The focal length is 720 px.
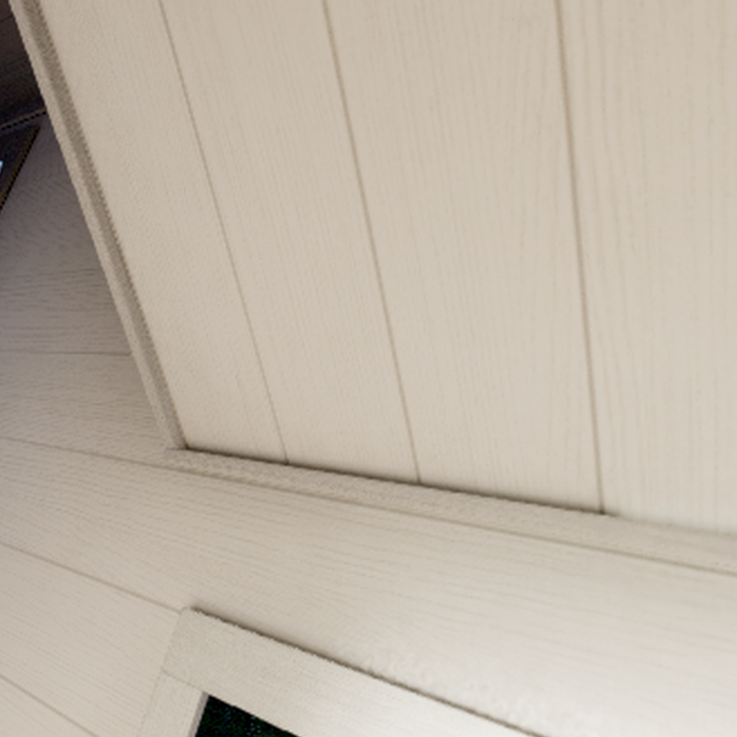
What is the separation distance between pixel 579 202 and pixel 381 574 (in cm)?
51

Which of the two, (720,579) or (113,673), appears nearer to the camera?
(720,579)

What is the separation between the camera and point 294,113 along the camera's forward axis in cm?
82

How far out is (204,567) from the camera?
1.09 metres

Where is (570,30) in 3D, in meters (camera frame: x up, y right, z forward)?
(0.28, 0.17, 0.63)

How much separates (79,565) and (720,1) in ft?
4.01

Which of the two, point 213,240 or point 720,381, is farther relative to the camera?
point 213,240

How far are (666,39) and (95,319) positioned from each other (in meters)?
1.33

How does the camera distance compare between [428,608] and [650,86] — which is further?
[428,608]

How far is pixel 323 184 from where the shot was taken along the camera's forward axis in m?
0.84

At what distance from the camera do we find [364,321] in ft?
2.88

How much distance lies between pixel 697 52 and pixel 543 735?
643 millimetres

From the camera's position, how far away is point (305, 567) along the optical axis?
98 cm

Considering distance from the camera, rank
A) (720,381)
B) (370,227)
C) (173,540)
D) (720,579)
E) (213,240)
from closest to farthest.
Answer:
1. (720,381)
2. (720,579)
3. (370,227)
4. (213,240)
5. (173,540)

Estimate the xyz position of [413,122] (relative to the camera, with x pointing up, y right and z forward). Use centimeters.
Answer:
(24, 4, 74)

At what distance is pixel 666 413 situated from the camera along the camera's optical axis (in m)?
0.70

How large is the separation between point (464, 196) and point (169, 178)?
0.44 m

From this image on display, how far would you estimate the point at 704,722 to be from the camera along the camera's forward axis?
659 millimetres

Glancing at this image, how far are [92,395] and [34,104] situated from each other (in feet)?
4.52

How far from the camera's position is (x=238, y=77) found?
2.79 feet

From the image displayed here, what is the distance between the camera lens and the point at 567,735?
712mm

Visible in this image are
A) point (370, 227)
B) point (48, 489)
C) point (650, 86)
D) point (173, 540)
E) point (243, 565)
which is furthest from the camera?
point (48, 489)

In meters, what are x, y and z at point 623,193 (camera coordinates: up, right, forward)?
(0.15, 0.22, 0.65)
